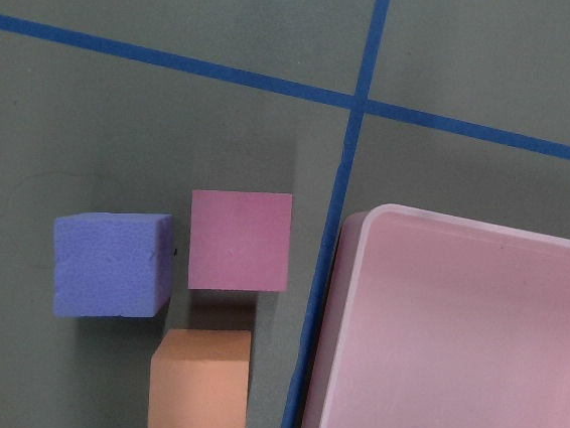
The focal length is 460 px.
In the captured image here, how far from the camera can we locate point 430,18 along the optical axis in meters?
0.339

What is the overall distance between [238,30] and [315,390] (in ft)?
0.841

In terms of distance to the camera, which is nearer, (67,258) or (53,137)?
(67,258)

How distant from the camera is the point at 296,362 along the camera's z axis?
0.351 metres

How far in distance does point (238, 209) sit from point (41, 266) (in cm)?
16.1

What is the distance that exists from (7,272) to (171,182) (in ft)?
0.439

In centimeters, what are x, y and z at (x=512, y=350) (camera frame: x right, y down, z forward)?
(17.6, 10.6, 35.7)

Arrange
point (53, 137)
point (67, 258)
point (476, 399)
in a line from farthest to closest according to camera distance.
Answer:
point (476, 399) → point (53, 137) → point (67, 258)

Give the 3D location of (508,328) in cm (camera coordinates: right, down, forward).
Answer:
(17.2, 8.9, 35.6)

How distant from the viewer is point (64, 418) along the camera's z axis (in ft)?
1.129

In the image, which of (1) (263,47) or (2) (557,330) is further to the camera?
(2) (557,330)

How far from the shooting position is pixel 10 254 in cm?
33.4

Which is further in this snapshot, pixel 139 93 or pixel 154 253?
pixel 139 93

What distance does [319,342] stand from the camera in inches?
13.35

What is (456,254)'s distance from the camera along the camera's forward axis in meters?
0.350

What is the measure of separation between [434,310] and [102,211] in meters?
0.257

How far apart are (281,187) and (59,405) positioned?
229 mm

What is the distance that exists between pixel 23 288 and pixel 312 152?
231mm

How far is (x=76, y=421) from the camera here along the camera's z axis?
345 mm

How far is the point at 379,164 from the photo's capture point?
0.344 metres

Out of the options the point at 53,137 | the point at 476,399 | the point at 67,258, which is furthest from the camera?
the point at 476,399

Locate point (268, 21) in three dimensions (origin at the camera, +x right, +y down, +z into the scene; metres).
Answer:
(-0.012, -0.138, 0.332)

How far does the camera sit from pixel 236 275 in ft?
0.930
